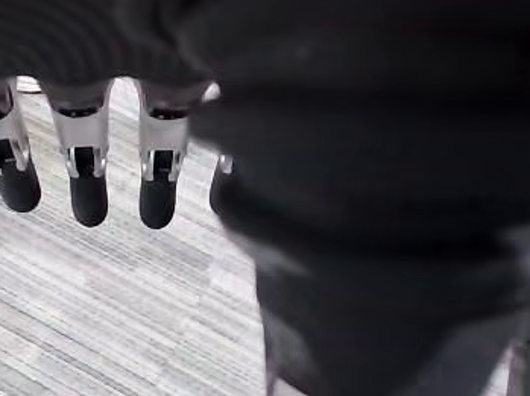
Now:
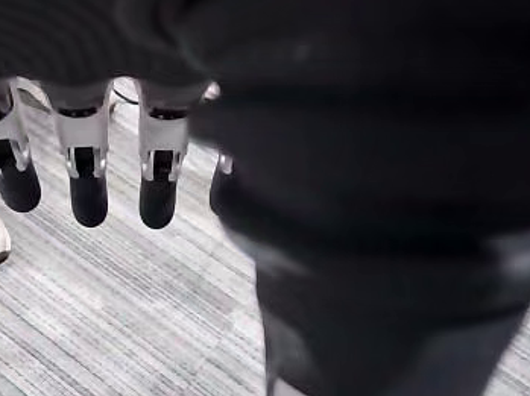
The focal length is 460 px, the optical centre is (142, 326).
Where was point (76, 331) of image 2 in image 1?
[65, 310]
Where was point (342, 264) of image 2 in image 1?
on the gripper
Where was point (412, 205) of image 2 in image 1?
on the gripper
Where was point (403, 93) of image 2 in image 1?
on the gripper
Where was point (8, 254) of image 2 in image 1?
out of view
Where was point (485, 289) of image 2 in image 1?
on the gripper
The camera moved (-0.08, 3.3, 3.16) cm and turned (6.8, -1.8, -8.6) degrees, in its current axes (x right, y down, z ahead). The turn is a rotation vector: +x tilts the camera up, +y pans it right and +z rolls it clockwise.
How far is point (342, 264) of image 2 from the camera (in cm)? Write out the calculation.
In image 1: it moves with the camera, so can't triangulate
Depth ≈ 6.3 cm
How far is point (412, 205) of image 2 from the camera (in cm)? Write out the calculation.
In image 1: it moves with the camera, so can't triangulate
Depth ≈ 5.8 cm
